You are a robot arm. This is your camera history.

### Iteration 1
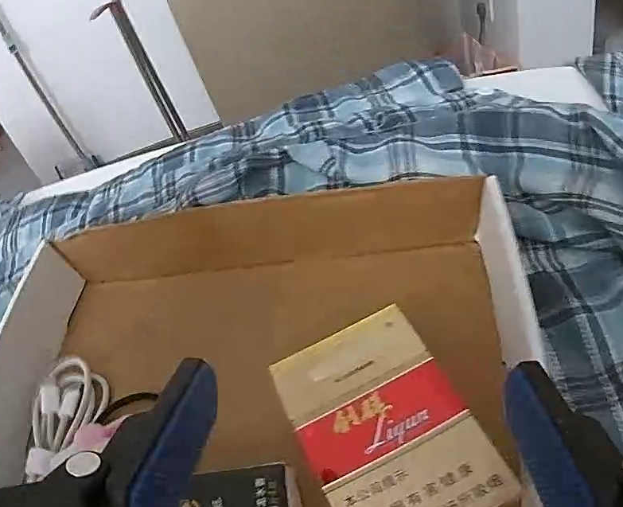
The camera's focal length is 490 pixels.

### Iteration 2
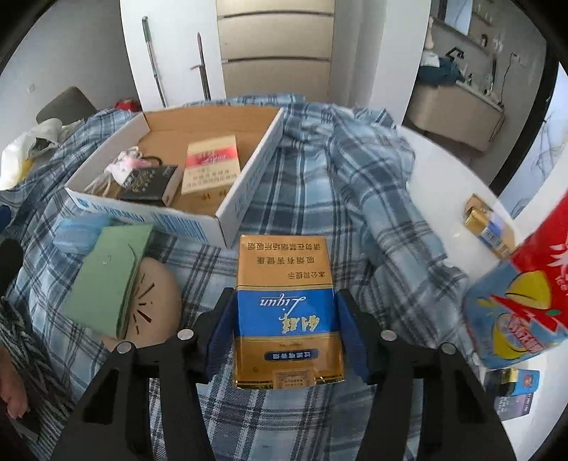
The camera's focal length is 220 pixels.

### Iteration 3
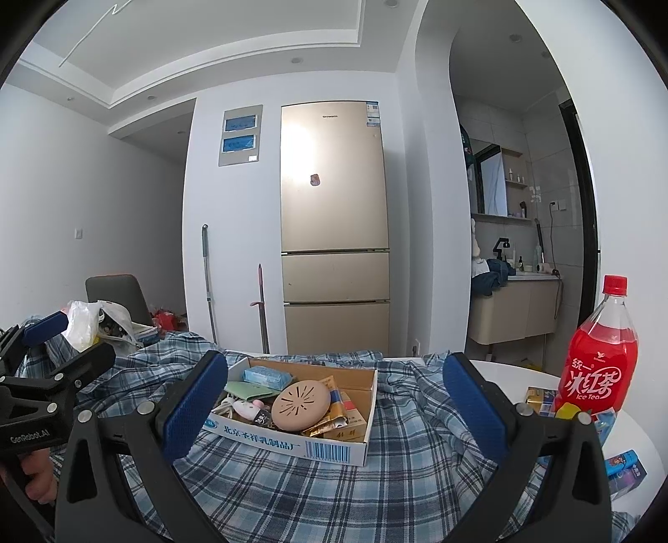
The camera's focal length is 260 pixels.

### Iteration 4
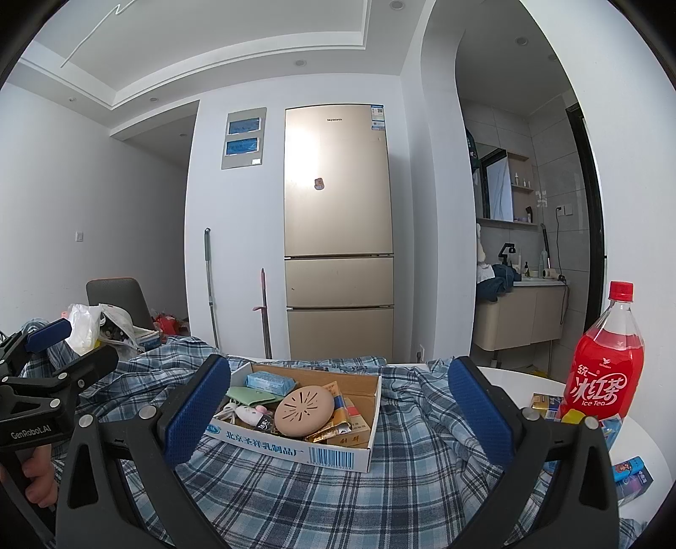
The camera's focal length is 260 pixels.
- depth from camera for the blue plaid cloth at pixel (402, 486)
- 20.2 centimeters.
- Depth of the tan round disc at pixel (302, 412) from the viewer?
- 28.4 centimeters.
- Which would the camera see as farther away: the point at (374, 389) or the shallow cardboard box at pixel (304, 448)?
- The point at (374, 389).
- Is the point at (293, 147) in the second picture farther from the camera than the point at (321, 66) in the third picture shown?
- No.
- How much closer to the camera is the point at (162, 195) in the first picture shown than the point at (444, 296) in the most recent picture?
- 101.6 centimeters.
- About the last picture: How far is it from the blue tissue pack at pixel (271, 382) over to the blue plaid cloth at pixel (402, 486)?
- 26.5 centimeters.
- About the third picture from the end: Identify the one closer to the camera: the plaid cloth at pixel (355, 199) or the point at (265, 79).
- The plaid cloth at pixel (355, 199).
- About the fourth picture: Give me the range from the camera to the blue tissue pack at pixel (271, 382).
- 39.5 centimeters.
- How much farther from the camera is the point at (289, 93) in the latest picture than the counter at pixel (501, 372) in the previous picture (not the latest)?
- 120.9 centimeters.
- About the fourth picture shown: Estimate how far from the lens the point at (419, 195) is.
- 153.3 centimeters.
